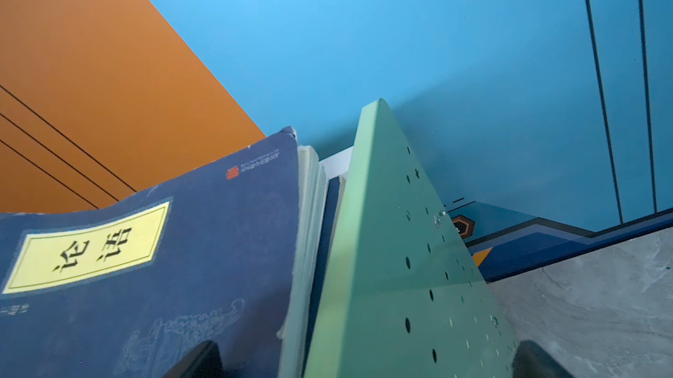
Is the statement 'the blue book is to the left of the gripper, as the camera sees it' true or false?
true
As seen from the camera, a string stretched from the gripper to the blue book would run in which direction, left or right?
left
